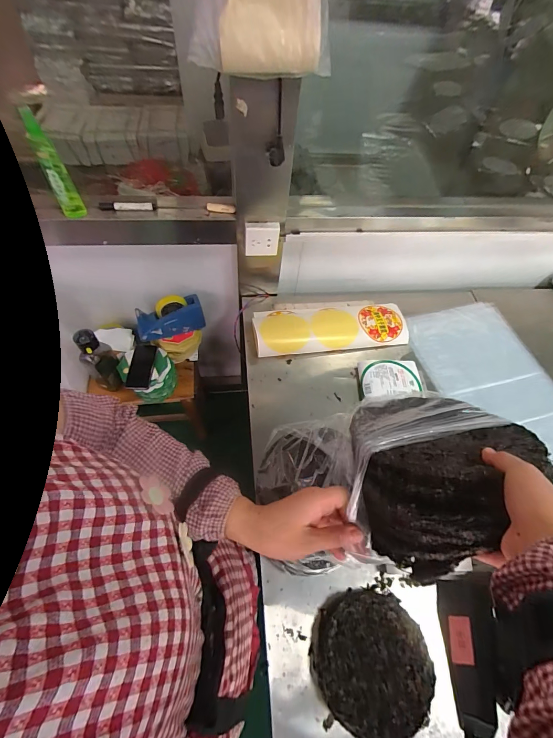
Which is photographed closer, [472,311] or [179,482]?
[179,482]

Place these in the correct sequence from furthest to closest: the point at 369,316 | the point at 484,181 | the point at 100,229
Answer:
the point at 484,181
the point at 369,316
the point at 100,229

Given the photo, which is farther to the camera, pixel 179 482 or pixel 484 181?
pixel 484 181

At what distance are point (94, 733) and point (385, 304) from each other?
3.387ft

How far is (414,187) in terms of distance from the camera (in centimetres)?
151.7

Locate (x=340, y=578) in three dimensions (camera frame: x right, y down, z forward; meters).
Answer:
(0.132, 0.430, 0.676)

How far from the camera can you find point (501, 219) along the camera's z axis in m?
0.91

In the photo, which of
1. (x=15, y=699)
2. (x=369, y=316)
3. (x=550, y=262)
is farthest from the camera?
(x=550, y=262)

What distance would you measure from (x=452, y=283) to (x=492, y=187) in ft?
2.62

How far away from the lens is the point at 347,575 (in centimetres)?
68.0

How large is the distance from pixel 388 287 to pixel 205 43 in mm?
810

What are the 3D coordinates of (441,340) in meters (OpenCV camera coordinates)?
(0.505, -0.086, 1.005)

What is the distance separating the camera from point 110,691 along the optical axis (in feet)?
0.60

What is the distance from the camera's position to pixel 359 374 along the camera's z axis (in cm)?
90.7

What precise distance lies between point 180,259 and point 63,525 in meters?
0.86

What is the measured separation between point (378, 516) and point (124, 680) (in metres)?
0.26

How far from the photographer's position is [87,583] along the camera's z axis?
220 millimetres

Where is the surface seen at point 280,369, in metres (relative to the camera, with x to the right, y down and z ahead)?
(0.011, 0.002, 0.921)

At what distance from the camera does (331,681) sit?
0.56 meters

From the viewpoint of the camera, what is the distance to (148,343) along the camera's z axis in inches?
41.63

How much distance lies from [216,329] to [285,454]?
77.5 cm

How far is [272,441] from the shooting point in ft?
1.91

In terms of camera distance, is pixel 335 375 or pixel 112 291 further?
pixel 112 291
